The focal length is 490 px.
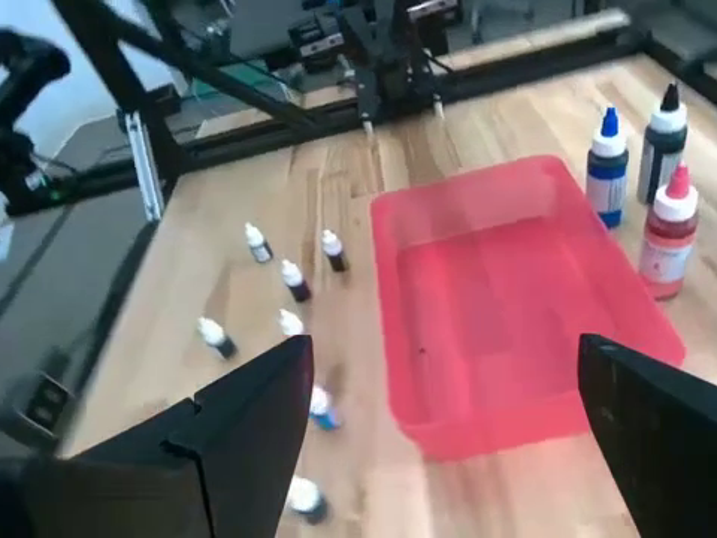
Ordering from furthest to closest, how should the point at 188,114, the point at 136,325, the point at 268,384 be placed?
1. the point at 188,114
2. the point at 136,325
3. the point at 268,384

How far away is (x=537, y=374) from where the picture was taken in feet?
1.18

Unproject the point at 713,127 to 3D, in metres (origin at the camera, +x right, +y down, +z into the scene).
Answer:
(0.401, -0.160, 0.509)

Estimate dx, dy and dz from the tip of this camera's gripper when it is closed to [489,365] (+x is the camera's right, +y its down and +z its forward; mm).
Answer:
(84, 58, 272)

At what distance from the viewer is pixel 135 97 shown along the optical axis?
70.6cm

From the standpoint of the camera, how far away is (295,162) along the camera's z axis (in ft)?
2.33

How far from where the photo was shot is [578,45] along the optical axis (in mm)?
711

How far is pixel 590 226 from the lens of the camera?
0.39 m

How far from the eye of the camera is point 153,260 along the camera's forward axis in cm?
62.8

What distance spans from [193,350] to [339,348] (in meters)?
0.15

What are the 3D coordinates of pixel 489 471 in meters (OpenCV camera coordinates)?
(0.089, 0.137, 0.320)

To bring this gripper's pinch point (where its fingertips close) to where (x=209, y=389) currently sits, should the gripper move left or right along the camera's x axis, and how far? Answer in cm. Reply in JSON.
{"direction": "left", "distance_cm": 4.5}

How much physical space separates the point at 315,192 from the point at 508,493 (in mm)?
440

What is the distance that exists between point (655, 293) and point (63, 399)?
52.5 cm

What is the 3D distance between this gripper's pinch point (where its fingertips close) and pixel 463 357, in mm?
297

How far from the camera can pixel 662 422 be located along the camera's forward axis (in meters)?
0.07

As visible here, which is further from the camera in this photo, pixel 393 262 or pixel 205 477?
pixel 393 262

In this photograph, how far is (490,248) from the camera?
0.47 meters

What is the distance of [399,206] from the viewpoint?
0.47 metres

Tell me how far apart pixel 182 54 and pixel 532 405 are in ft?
2.08

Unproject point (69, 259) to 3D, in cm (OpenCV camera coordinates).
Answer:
(-38.6, -1.3, 68.7)

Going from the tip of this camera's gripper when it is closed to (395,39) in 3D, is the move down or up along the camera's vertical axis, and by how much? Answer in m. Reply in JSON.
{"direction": "up", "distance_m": 0.255}

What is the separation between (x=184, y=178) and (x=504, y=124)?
482mm

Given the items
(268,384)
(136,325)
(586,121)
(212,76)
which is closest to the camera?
(268,384)

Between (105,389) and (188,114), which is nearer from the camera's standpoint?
(105,389)

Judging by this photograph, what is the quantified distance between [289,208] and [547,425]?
0.42 m

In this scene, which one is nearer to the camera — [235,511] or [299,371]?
[235,511]
